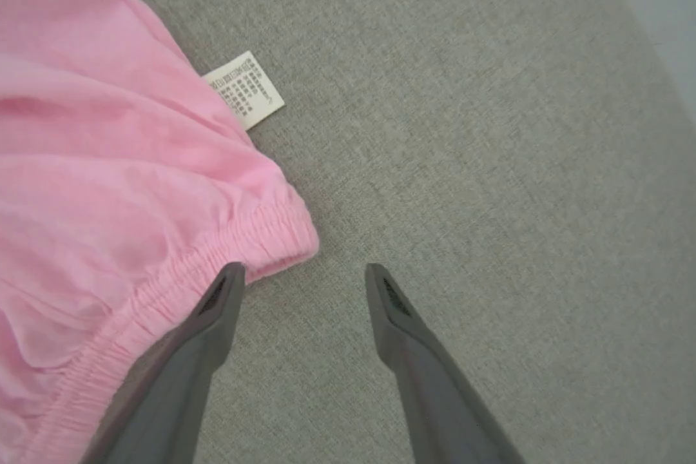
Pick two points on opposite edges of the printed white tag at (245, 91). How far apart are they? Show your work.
True size ≈ 2.7 cm
Endpoints: (226, 63), (264, 119)
Size in pixels = √((264 − 226)² + (119 − 63)²) = 68 px
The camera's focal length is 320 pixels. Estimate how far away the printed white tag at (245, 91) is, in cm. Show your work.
Depth = focal length × true size / size in pixels = 320 × 2.7 / 68 = 12.7 cm
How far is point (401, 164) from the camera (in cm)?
14.4
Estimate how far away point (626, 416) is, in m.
0.170
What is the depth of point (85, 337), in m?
0.112
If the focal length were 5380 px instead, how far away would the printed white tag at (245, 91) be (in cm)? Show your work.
Depth = focal length × true size / size in pixels = 5380 × 2.7 / 68 = 213.6 cm
